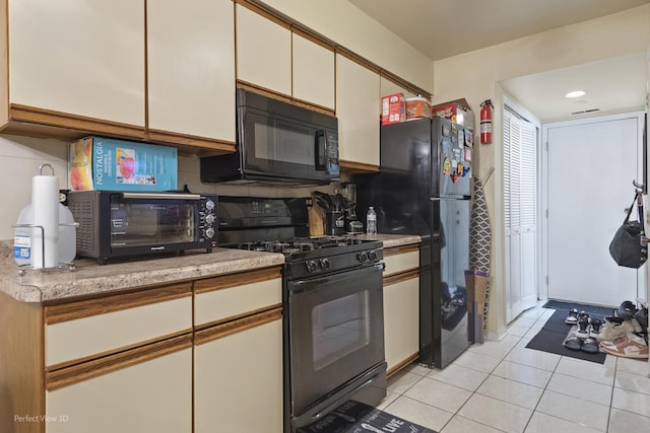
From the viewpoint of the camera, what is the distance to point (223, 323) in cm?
144

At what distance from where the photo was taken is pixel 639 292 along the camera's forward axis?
3.98 meters

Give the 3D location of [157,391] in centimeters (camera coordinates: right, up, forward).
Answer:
(-55, -58, 125)

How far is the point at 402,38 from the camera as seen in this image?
304 cm

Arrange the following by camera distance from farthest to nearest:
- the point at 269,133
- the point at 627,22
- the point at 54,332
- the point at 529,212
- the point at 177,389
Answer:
the point at 529,212
the point at 627,22
the point at 269,133
the point at 177,389
the point at 54,332

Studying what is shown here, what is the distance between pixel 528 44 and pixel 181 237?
10.0 ft

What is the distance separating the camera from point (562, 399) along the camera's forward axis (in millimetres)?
2217

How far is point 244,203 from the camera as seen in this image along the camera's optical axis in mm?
2234

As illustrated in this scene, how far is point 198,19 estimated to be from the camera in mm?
1727

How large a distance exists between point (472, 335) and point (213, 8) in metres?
2.93

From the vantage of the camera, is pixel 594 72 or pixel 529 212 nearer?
pixel 594 72

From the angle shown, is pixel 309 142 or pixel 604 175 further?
pixel 604 175

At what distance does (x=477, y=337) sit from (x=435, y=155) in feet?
5.24

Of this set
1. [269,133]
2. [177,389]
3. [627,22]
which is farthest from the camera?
[627,22]

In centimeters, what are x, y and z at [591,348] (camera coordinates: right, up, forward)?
(208, -103, 296)

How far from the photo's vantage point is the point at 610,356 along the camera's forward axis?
285 cm

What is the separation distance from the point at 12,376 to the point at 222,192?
4.14 ft

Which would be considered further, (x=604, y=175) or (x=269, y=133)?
(x=604, y=175)

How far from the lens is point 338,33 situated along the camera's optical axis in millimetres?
2461

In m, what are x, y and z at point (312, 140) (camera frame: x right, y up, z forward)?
(-0.08, 0.46, 2.28)

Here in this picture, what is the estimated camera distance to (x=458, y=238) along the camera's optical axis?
2.87 m

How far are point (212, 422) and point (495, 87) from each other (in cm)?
319

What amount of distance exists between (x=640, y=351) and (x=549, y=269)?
6.00ft
